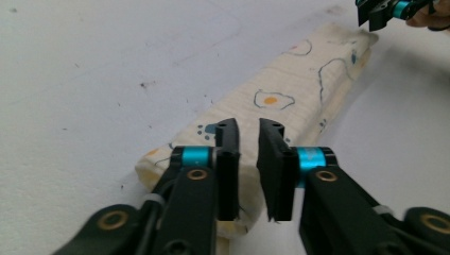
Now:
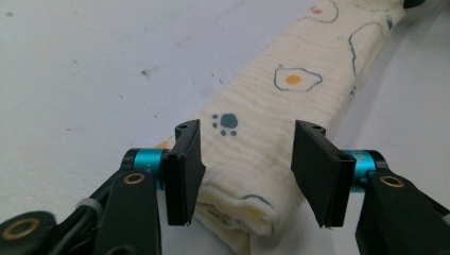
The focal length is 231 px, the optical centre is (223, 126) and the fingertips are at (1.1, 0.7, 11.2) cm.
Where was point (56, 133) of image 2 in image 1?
[52, 131]
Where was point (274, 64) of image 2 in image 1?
[254, 89]
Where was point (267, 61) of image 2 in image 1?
[249, 86]
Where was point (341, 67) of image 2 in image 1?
[311, 95]
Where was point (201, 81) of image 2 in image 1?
[194, 99]
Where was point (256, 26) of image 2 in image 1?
[247, 56]
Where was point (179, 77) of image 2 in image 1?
[175, 93]
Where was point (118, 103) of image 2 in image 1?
[115, 110]
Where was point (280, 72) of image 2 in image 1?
[260, 95]
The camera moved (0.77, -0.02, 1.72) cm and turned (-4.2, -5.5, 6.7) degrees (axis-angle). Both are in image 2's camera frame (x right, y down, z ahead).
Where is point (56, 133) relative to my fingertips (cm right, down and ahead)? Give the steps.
Match in image 1: (52, 131)
Lens distortion: small
Without the rotation = (52, 131) rotated by (4.2, 5.5, -6.7) degrees = (85, 132)
Disparity in x = 85 - 56 = 29 px
Pixels from centre = 85 - 223 = -138 px
Depth = (focal length * move right - pixels from centre * move ahead) / disparity = (231 * 0.77 - (-138) * 1.72) / 29 = (177.87 - (-237.36)) / 29 = 415.23 / 29 = 14.3 cm
Right of the camera ~ -10.5 cm
Down from the camera ~ 0.4 cm
From the fingertips = (right, down, depth) - fingertips = (-10.5, 0.4, 14.3) - (1.1, 0.7, 11.2) = (-11.6, -0.3, 3.1) cm
Between the fingers? no
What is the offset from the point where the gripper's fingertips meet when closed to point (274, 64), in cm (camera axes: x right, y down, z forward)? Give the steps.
Match in image 1: (254, 89)
Lens distortion: small
Without the rotation = (254, 89) rotated by (4.2, 5.5, -6.7) degrees = (272, 66)
Disparity in x = 272 - 274 = -2 px, too small to triangulate
Estimated depth ~ 16.2 cm
Right of the camera = (x - centre x) * depth / focal length = (274 - 223) * 16.2 / 231 = 3.6 cm
Down from the camera = (y - centre y) * depth / focal length = (64 - 126) * 16.2 / 231 = -4.3 cm
From the fingertips = (right, down, depth) - fingertips = (3.6, -4.3, 16.2) - (1.1, 0.7, 11.2) = (2.5, -5.0, 5.0) cm
Between the fingers? no
